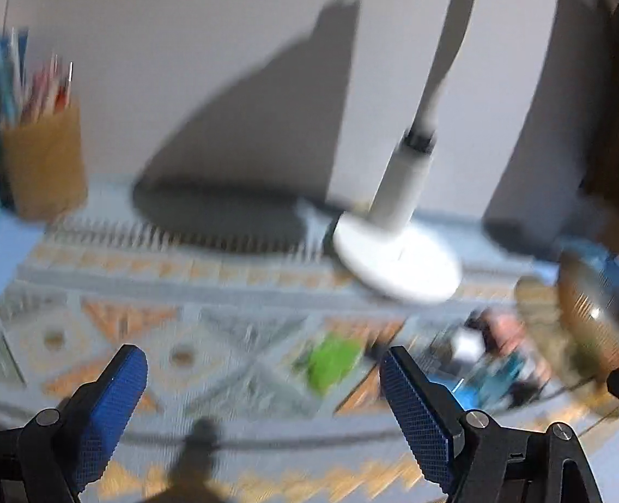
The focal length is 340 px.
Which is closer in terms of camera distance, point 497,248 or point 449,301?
point 449,301

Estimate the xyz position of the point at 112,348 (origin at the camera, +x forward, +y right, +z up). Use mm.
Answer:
(197, -135, -68)

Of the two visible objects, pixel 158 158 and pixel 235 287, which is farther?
pixel 158 158

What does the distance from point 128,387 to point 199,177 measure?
336 millimetres

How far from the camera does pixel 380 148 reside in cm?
40.1

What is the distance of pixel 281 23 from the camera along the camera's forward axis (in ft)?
0.962

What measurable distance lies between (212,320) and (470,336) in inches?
8.67

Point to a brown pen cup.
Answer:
(43, 162)

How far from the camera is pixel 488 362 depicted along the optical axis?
0.281 m

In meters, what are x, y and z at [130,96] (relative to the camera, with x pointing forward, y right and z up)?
(0.307, -0.194, 0.177)

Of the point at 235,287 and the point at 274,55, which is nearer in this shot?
the point at 235,287

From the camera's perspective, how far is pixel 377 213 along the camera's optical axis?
37.9cm

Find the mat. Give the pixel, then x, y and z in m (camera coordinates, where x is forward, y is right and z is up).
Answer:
(177, 331), at (0.227, -0.096, -0.059)

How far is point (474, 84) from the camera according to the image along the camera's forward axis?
361mm

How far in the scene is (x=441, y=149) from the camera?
16.27 inches

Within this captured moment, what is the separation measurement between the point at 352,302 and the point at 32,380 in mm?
269

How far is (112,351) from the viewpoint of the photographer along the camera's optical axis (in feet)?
0.639

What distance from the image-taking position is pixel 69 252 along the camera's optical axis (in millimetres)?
254

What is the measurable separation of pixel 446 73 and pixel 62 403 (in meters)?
0.422
